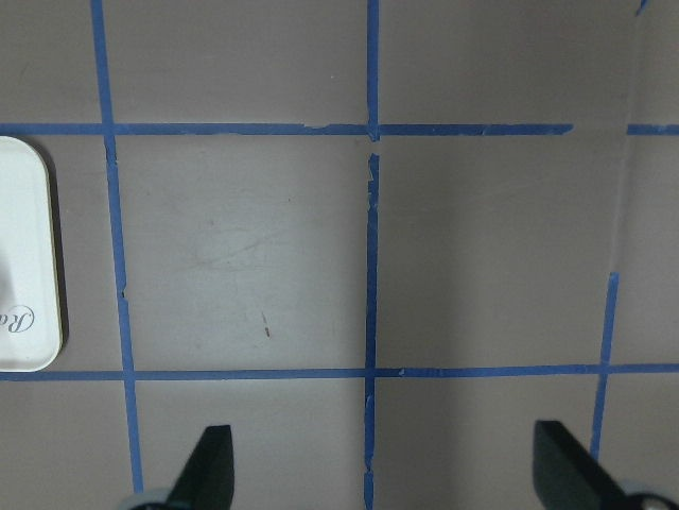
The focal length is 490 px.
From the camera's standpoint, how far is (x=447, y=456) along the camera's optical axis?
52.1cm

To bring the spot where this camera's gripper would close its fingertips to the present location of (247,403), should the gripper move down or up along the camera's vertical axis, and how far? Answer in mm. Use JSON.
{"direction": "down", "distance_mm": 92}

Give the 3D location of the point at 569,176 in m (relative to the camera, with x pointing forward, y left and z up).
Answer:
(0.465, -0.214, 0.076)

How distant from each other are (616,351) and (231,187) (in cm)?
41.9

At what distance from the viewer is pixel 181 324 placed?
1.586 ft

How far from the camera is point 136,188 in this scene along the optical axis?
0.456 metres

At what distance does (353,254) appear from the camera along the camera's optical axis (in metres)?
0.474

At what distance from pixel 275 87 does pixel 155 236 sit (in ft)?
0.584

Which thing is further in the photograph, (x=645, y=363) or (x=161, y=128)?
(x=645, y=363)

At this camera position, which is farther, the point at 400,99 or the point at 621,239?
the point at 621,239

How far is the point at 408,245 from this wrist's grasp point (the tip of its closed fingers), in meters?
0.325

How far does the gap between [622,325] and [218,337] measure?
40.7cm

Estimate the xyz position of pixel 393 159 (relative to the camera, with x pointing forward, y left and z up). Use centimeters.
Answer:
(45.7, -4.7, 9.0)

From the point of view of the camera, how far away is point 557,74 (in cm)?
44.6

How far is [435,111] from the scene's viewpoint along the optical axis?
450 mm

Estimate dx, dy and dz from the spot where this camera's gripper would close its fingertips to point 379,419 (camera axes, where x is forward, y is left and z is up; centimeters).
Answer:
(35.0, -2.6, -11.1)

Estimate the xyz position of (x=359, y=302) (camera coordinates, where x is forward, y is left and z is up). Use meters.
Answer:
(0.484, -0.016, -0.045)

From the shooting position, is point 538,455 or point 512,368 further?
point 512,368

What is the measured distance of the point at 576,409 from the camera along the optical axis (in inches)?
20.27

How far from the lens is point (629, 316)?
0.496 m

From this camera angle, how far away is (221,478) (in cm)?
13.1

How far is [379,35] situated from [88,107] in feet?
0.877

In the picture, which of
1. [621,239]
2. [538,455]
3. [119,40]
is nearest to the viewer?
[538,455]

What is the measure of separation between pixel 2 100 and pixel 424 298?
427 millimetres

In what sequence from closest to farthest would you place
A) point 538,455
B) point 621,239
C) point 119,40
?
point 538,455
point 119,40
point 621,239

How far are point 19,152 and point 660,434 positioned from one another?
0.697m

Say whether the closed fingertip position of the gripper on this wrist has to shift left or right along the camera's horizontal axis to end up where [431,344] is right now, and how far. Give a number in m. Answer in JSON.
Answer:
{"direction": "right", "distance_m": 0.077}
